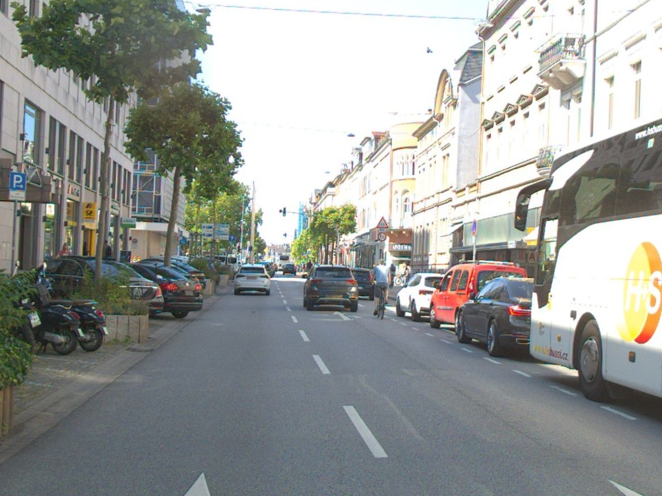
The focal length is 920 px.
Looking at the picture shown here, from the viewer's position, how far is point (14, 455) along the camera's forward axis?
7.33 meters

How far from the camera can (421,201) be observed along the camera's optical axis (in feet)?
244

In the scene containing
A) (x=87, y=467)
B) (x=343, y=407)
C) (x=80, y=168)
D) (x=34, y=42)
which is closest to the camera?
(x=87, y=467)

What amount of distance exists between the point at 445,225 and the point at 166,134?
36.7 meters

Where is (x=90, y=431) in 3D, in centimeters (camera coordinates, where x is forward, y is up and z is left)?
(863, -164, 225)

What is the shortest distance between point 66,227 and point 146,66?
36.1 m

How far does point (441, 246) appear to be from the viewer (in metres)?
65.0

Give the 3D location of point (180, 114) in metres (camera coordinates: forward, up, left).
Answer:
(30.49, 4.19, 4.96)

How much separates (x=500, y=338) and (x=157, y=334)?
25.5ft

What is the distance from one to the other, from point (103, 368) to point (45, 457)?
267 inches

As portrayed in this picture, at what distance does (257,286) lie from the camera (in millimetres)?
44420

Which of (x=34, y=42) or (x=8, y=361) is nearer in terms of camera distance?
(x=8, y=361)

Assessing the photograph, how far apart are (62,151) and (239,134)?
23579mm

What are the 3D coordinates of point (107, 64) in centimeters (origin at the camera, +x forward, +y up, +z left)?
(1808, 341, 435)

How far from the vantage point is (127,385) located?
471 inches

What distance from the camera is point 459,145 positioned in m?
60.9

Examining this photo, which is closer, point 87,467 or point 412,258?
point 87,467

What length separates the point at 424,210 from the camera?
72043mm

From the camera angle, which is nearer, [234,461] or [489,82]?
[234,461]

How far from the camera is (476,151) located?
61.1m

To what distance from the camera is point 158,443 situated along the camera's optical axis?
8102mm

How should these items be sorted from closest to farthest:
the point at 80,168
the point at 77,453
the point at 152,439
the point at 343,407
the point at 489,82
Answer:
the point at 77,453 → the point at 152,439 → the point at 343,407 → the point at 489,82 → the point at 80,168

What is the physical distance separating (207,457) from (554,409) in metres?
4.71
